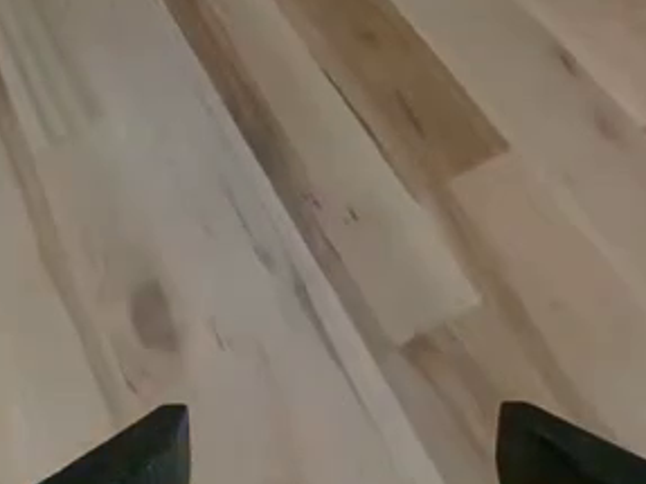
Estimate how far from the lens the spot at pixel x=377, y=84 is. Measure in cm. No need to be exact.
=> about 32 cm
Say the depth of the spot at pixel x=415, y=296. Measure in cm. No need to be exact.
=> about 27 cm
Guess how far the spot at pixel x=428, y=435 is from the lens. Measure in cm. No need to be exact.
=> about 24 cm
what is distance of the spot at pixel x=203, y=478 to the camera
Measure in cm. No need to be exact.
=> about 25 cm
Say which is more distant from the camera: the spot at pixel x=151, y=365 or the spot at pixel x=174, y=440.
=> the spot at pixel x=151, y=365
